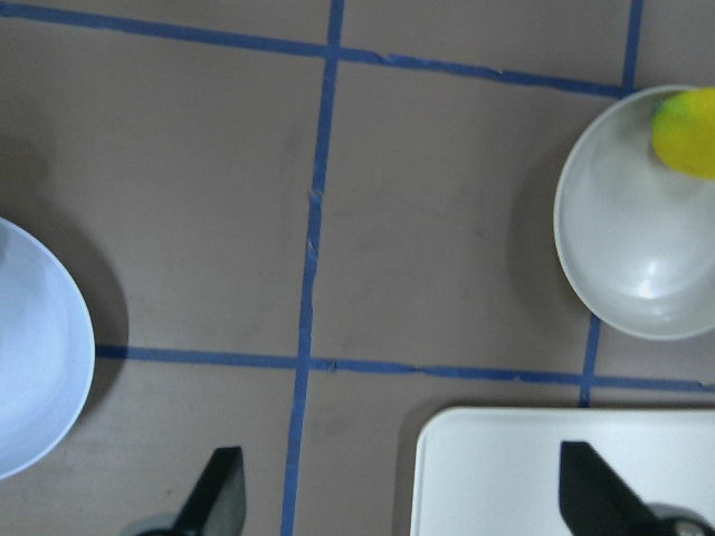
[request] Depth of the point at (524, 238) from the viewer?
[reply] 41.7 centimetres
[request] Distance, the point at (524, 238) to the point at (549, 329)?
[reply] 7.9 centimetres
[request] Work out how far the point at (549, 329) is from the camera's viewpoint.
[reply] 42.7 centimetres
